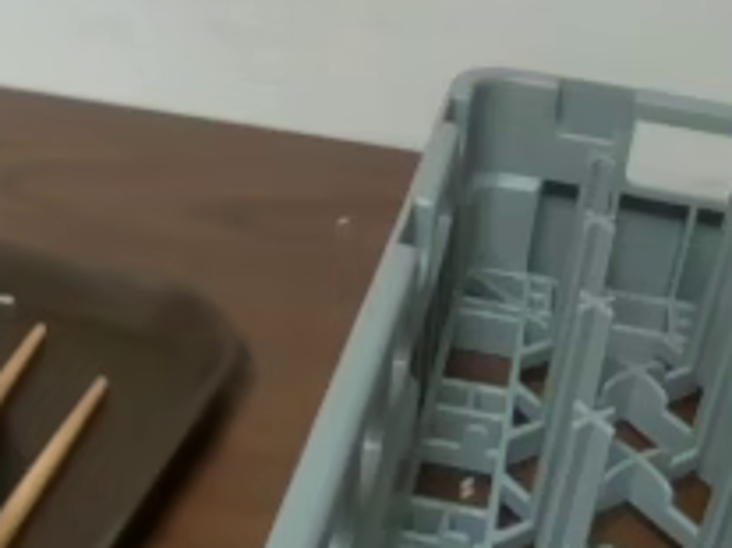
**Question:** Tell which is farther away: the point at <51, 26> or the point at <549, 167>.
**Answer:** That would be the point at <51, 26>.

